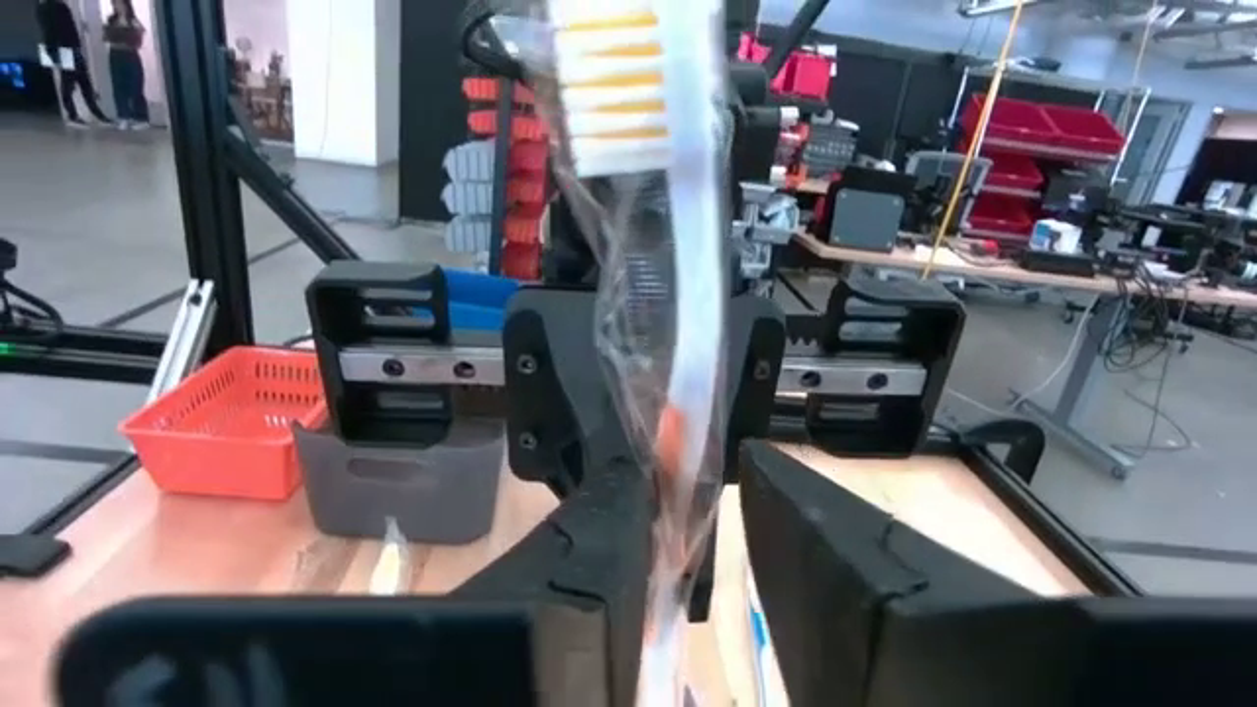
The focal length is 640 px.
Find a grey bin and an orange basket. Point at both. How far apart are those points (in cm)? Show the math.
Grey bin: pixel (425, 488), depth ~ 41.8 cm
Orange basket: pixel (193, 458), depth ~ 43.0 cm
Gap across the image ~ 16.4 cm
Depth gap = 43.0 - 41.8 = 1.2 cm
Total distance = sqrt(gap across the image**2 + depth gap**2) = sqrt(16.4**2 + 1.2**2) = 16.4 cm
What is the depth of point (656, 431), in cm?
9.9
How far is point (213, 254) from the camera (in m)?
0.538
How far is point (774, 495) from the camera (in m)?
0.085
